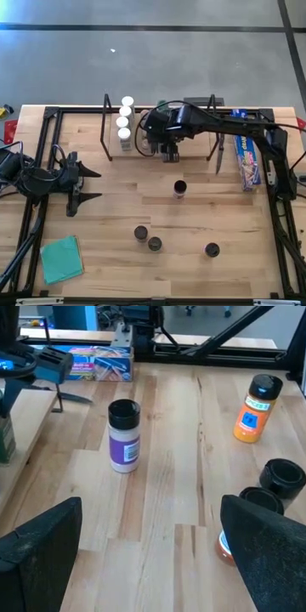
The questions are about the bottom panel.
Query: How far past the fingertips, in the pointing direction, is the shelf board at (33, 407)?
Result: 402 millimetres
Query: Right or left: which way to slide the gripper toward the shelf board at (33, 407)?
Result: Left
